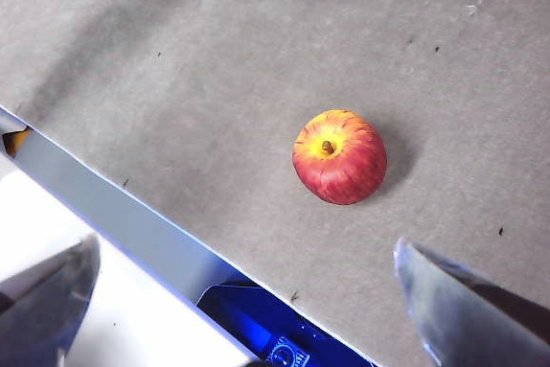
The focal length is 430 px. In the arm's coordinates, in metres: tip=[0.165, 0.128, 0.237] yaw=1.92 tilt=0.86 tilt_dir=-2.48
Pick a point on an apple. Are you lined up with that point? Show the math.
Apple: at (339, 156)
Where the gripper would land if lowered vertically: (348, 321)
Error right in the image ≈ 0.011 m (measured parallel to the ground, though from here the point appears left of the landing spot)
Error up in the image ≈ 0.107 m
Image right, in the arm's axes = (cos(yaw), sin(yaw)) = (cos(1.92), sin(1.92)) = (-0.342, 0.940)
Image up, in the arm's axes = (-sin(yaw), cos(yaw)) = (-0.940, -0.342)
Move = error right · image right + error up · image up = 0.011 · (-0.342, 0.940) + 0.107 · (-0.940, -0.342) = (-0.104, -0.026) m
Target = tip + move = (0.165, 0.128) + (-0.104, -0.026) = (0.061, 0.102) m
Distance to move = √((-0.104)² + (-0.026)²) = 0.107 m
Lined up (within 0.02 m)? 0.107 ≥ 0.02, so no
